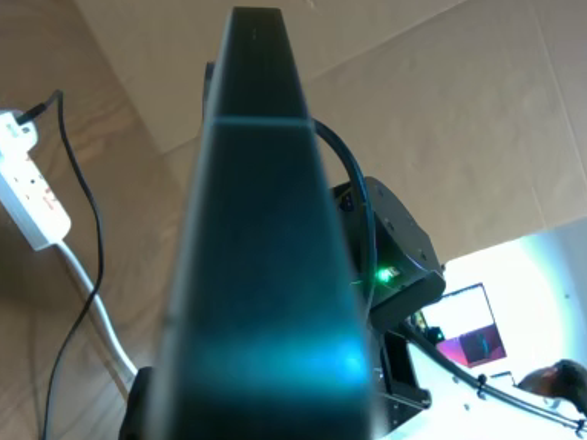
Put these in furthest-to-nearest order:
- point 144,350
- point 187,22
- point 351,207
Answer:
point 187,22 > point 144,350 > point 351,207

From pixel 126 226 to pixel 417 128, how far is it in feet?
1.648

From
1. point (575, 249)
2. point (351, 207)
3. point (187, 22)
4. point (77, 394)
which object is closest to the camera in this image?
point (351, 207)

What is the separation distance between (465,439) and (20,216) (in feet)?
1.554

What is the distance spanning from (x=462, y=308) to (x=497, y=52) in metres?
2.831

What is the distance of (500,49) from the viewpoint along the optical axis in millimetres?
804

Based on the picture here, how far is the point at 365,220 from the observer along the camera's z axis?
235mm

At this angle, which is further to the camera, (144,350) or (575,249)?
(575,249)

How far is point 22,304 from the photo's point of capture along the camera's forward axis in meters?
0.485

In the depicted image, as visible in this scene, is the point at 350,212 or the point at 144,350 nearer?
the point at 350,212

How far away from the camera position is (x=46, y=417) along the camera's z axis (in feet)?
1.508

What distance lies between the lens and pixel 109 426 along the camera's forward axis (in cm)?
53.7

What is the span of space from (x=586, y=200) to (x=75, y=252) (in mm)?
796

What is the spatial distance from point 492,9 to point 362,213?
682 millimetres

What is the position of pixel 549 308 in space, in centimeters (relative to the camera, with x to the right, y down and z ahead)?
(176.2, 62.4, 362.1)

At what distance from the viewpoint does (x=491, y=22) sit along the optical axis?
792 millimetres

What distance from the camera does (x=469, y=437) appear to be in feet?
1.069

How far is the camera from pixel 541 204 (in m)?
0.879

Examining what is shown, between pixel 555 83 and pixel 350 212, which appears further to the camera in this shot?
pixel 555 83

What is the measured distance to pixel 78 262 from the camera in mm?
582

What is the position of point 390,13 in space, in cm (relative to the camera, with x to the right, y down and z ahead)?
(14.6, -32.0, 80.4)

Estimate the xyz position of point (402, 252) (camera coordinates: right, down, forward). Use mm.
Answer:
(50, 15, 238)

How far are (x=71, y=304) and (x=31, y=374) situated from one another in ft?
0.353
